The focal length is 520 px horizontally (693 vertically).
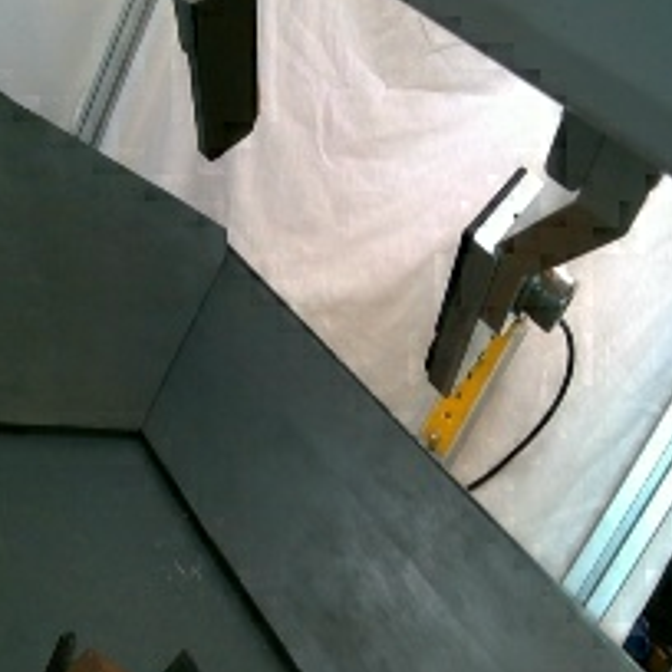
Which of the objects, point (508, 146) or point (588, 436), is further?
point (508, 146)

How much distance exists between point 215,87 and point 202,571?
0.355m

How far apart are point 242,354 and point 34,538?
0.267 m

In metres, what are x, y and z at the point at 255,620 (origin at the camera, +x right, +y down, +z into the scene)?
(-0.067, 0.177, 0.423)

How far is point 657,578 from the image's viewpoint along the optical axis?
1.689 feet

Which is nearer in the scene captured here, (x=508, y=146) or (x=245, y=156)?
(x=508, y=146)

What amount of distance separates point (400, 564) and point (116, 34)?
84.3cm

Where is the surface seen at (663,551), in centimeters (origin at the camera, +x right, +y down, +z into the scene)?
(30.6, 15.2, 50.7)

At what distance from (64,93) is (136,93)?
133mm

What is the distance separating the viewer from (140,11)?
2.910 feet

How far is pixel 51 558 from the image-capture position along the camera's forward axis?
0.328 metres

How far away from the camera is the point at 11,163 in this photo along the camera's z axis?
15.90 inches

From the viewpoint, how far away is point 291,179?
0.737m

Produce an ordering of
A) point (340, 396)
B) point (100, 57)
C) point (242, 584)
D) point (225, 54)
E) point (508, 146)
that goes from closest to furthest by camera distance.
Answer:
point (225, 54) < point (242, 584) < point (340, 396) < point (508, 146) < point (100, 57)

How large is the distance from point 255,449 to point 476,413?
0.826ft

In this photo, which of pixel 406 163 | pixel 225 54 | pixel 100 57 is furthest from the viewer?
pixel 100 57

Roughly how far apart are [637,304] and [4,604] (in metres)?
0.581

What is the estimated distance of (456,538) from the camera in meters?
0.470

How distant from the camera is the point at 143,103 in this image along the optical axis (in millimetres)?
880

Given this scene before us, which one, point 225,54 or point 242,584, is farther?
point 242,584

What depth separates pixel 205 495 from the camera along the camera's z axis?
18.40 inches

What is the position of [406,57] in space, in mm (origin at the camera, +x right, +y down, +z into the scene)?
(96, -288, 719)

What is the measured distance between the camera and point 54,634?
29.1 centimetres
